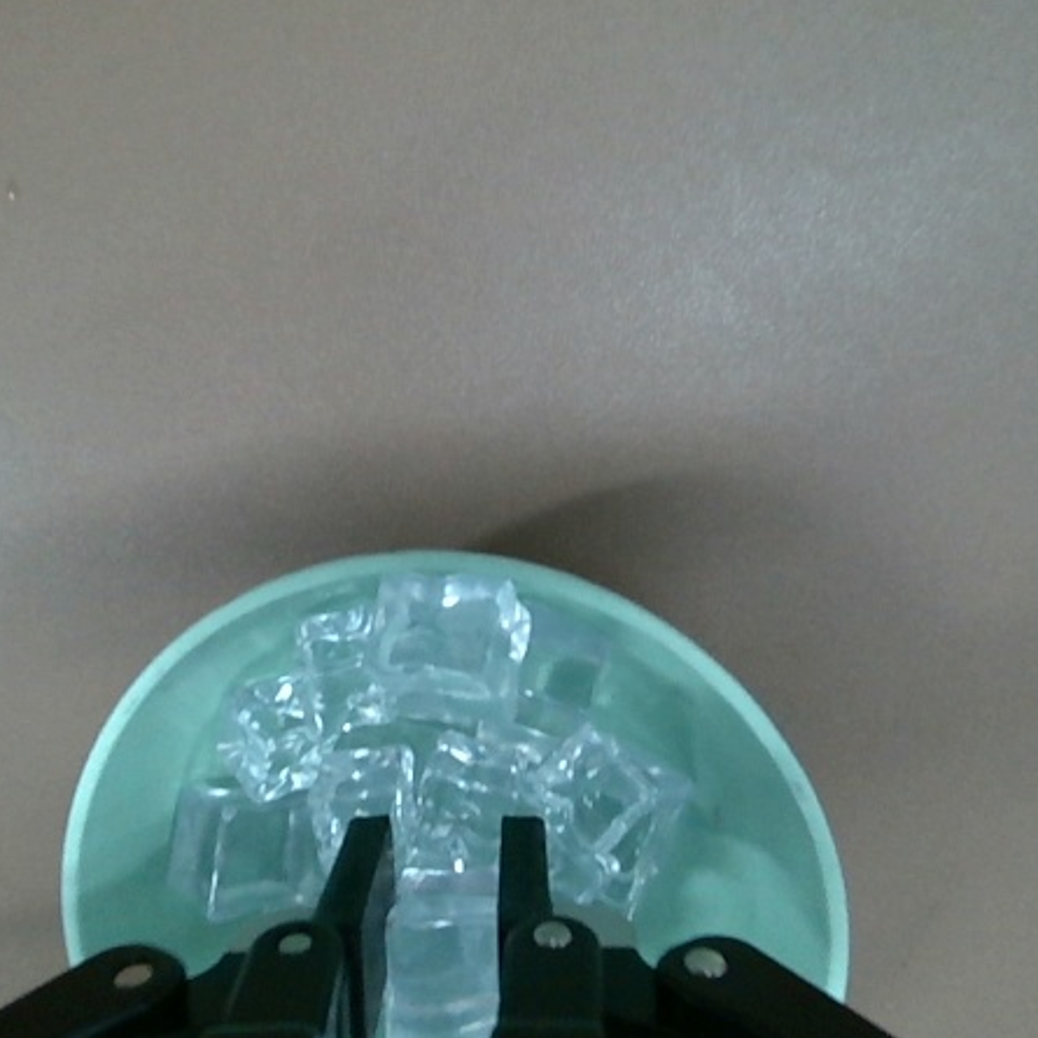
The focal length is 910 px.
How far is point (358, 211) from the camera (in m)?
0.187
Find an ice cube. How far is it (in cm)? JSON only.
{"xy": [449, 630], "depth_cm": 16.5}
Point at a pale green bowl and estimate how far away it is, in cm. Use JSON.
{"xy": [749, 873], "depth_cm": 16.8}
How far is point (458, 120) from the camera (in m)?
0.182
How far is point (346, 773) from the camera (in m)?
0.175
